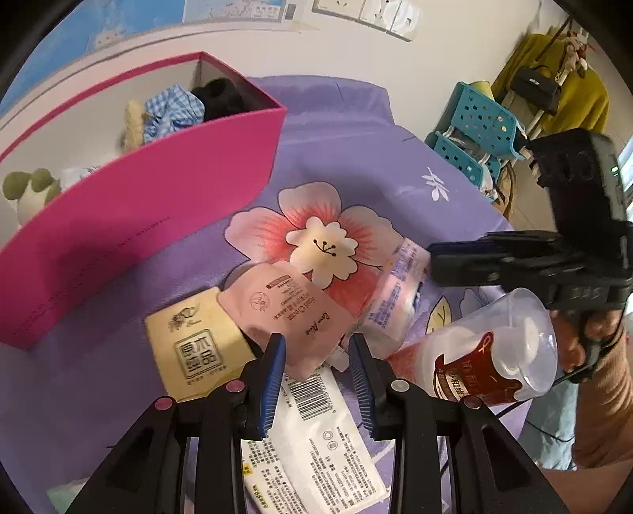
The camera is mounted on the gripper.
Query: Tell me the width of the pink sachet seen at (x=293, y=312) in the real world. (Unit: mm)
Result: Something like 73 mm.
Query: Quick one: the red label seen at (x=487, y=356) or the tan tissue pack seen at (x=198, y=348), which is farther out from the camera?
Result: My answer is the tan tissue pack.
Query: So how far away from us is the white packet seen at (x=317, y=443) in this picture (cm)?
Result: The white packet seen at (x=317, y=443) sits about 12.0 cm away.
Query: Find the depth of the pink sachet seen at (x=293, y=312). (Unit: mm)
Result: Roughly 147 mm.
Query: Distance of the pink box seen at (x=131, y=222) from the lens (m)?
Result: It's 0.118 m away.
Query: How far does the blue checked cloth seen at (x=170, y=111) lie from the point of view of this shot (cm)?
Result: Looks like 11.3 cm.
